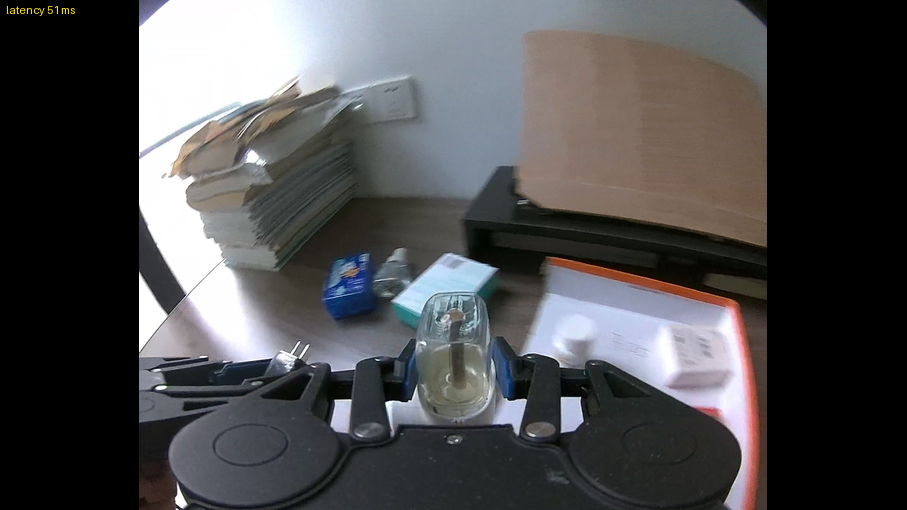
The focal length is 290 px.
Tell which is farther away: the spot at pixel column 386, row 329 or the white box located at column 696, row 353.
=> the spot at pixel column 386, row 329
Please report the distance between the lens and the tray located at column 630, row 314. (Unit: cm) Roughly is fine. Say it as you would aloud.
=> twenty-nine centimetres
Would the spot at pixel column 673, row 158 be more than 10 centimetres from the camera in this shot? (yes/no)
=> yes
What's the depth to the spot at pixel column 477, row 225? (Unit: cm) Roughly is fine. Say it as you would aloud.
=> thirty-four centimetres
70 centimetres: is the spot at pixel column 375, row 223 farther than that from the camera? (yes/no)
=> no
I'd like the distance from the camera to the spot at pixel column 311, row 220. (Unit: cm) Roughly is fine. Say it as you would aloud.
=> fifty-two centimetres
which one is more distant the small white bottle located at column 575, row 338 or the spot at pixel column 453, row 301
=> the small white bottle located at column 575, row 338
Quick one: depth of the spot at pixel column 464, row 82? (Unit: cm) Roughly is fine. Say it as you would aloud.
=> forty-three centimetres
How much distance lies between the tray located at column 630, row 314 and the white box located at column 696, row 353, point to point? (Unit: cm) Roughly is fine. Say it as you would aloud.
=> ten centimetres
